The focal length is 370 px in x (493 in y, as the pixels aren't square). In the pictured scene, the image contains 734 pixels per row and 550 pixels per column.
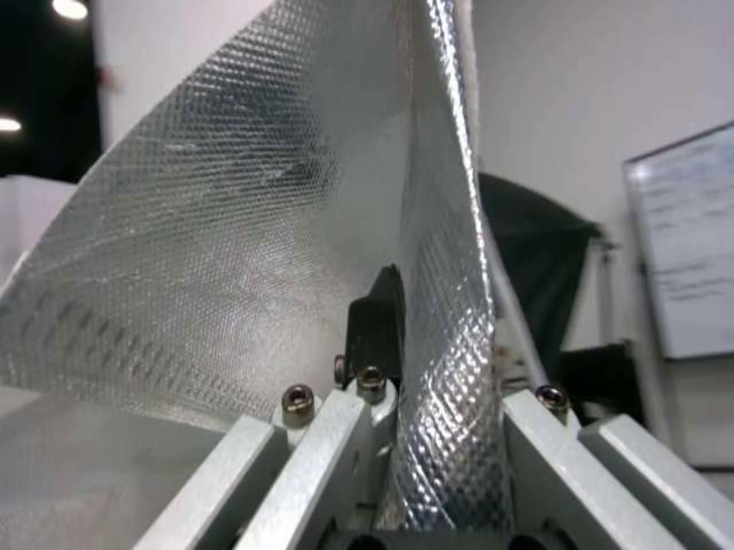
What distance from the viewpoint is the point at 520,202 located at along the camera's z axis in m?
1.232

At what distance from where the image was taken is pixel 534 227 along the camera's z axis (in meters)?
1.255

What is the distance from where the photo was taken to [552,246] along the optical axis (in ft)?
4.078

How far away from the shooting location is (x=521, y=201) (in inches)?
48.56

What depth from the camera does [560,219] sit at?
1273mm
